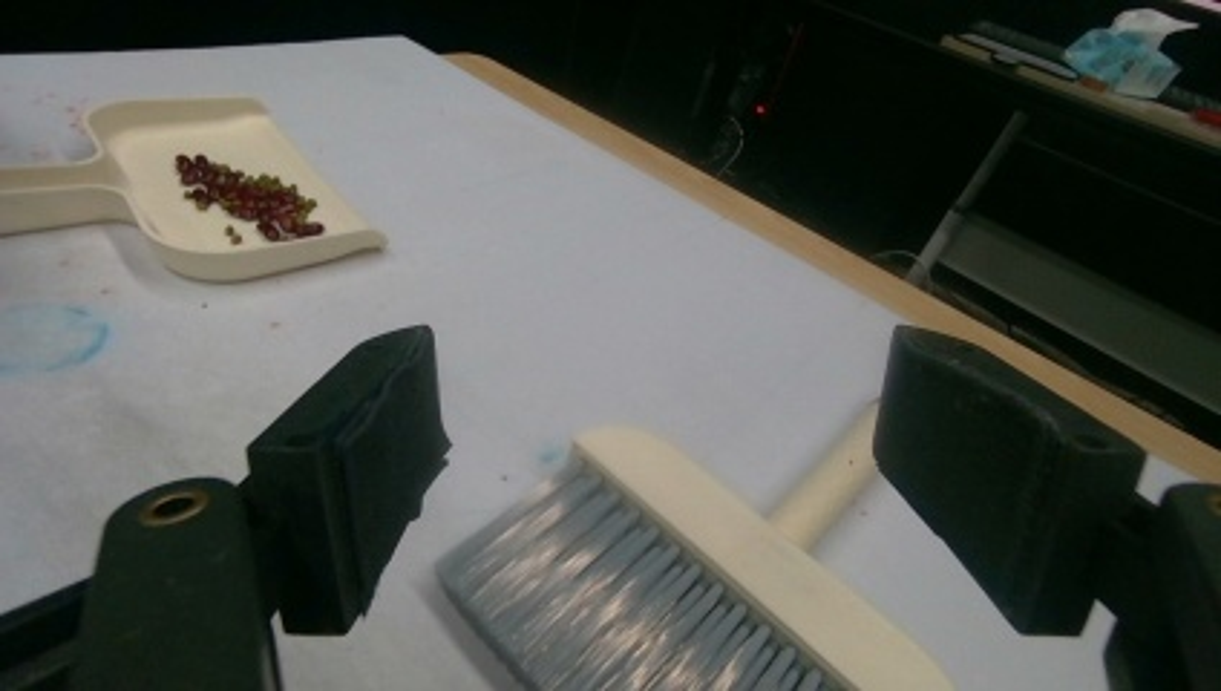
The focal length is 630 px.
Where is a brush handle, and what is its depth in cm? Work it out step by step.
Location: (833, 482)
Opposite edges: (821, 460), (857, 492)
Size in pixels = √((857 - 821)² + (492 - 460)²) = 48 px
Physical size ≈ 1.9 cm
Distance from the camera = focal length · physical size / size in pixels = 630 · 1.9 / 48 = 24.9 cm
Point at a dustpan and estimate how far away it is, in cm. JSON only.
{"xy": [113, 188], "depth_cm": 29.6}
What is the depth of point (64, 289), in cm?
26.8
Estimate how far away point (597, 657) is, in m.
0.19
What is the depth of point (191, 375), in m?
0.25
